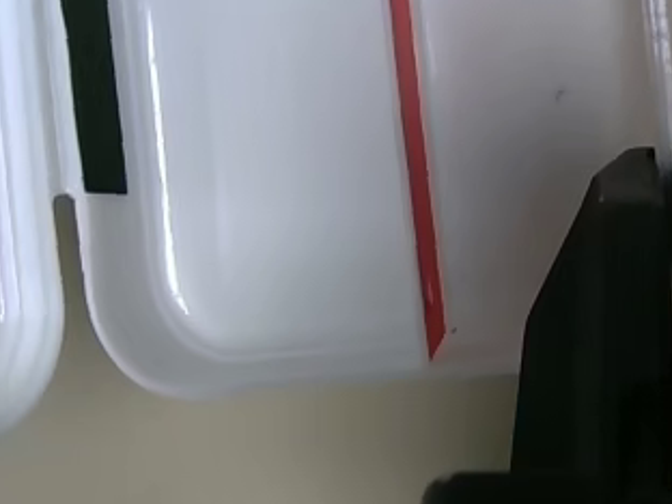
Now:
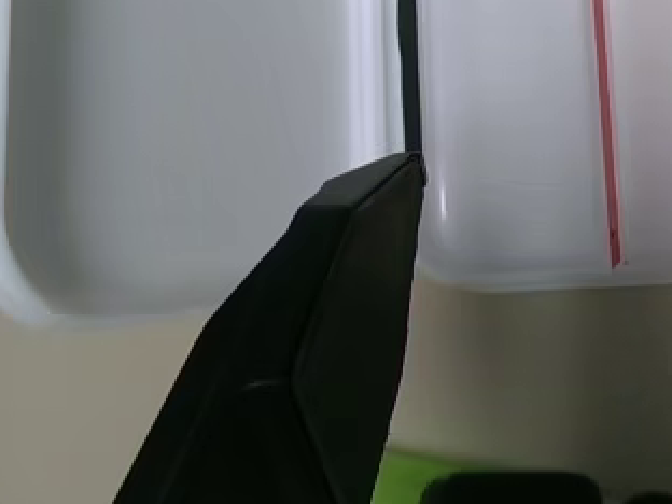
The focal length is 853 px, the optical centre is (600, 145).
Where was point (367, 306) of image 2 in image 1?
on the gripper
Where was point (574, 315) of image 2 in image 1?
out of view
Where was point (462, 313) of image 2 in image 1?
out of view
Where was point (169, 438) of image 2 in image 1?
on the gripper
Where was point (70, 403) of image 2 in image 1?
out of view
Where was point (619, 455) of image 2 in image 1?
out of view
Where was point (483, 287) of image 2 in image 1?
out of view
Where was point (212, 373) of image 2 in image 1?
on the gripper
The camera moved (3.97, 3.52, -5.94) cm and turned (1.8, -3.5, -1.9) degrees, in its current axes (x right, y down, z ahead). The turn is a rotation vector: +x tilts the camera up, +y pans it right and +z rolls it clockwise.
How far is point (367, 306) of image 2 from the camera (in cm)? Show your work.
In image 1: it moves with the camera, so can't triangulate
Depth by eye ≈ 9.9 cm
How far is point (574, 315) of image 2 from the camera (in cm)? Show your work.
In image 1: out of view, so can't triangulate
Depth by eye ≈ 19.1 cm
